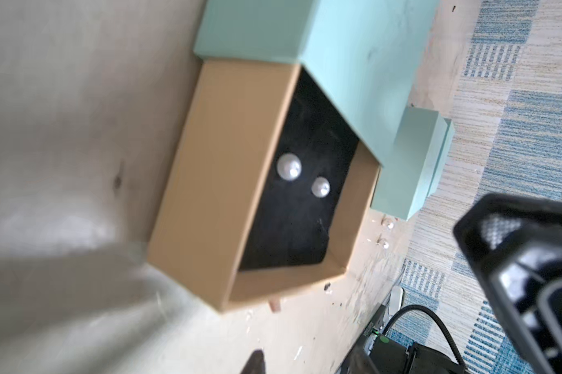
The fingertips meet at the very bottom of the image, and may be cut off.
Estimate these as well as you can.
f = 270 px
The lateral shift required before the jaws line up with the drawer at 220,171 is 2.1 cm to the left.
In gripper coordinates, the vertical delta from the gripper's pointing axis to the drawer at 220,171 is 6.6 cm up.
